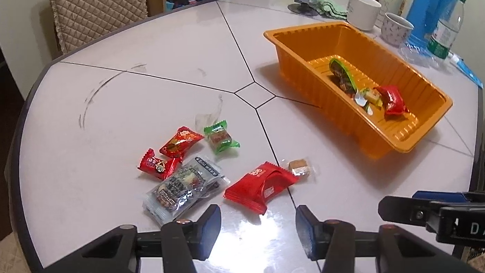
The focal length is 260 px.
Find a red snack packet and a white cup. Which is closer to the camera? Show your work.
Red snack packet: pixel (269, 178), depth ≈ 25.7 cm
White cup: pixel (363, 10), depth ≈ 57.0 cm
Comparison: 25.7 < 57.0
Closer: red snack packet
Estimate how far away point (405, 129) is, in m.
0.38
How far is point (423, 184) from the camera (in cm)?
31.4
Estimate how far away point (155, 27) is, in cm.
49.9
